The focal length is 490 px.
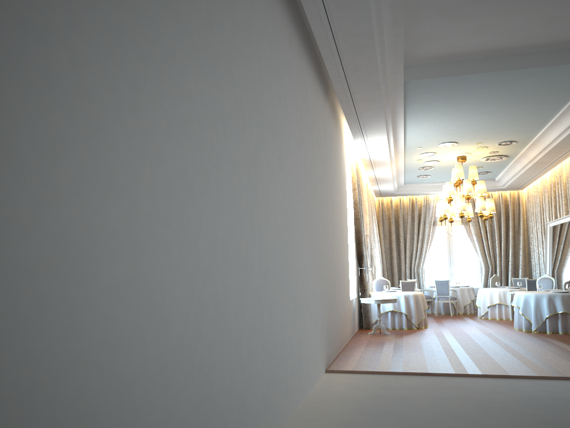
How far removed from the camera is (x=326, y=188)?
25.1 feet

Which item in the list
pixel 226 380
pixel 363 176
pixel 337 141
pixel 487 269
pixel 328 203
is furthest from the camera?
pixel 487 269

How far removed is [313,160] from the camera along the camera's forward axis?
21.5 feet

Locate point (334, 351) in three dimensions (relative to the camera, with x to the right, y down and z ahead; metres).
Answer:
(0.77, 2.14, 7.69)

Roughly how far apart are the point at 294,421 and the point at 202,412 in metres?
2.08

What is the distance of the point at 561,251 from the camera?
12.4 meters

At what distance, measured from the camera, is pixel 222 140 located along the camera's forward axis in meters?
3.23

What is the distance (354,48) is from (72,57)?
4843 millimetres

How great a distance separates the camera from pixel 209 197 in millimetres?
2952

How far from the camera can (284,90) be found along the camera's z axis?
5.06m

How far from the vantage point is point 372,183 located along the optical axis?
49.9 feet

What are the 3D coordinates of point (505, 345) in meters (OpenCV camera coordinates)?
(3.91, 2.33, 8.75)

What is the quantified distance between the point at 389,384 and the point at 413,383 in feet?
0.97

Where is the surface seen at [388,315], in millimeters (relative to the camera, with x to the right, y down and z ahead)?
(2440, 2388, 11602)

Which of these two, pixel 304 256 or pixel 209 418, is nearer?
pixel 209 418

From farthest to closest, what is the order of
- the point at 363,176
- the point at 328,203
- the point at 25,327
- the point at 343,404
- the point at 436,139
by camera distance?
the point at 363,176 → the point at 436,139 → the point at 328,203 → the point at 343,404 → the point at 25,327

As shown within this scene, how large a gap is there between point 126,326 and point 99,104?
893 mm

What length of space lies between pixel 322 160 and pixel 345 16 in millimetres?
2443

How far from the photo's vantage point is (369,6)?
5.13 metres

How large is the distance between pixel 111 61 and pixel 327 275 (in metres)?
5.68

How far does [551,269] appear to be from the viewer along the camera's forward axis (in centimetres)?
1326

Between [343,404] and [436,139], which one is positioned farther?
[436,139]

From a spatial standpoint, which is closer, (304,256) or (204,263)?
(204,263)
